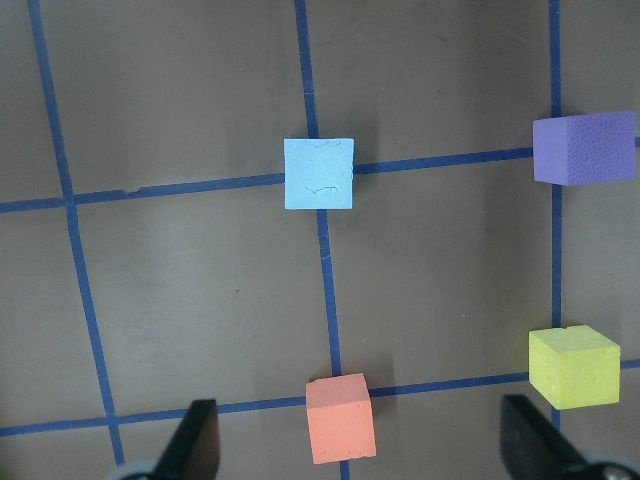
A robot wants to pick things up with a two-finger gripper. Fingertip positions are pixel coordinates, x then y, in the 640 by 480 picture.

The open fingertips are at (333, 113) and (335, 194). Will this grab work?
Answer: No

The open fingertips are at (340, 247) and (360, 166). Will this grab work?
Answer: No

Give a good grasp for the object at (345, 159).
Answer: [[274, 172], [360, 172]]

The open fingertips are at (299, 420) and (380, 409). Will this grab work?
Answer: Yes

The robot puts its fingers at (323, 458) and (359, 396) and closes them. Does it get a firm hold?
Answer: No

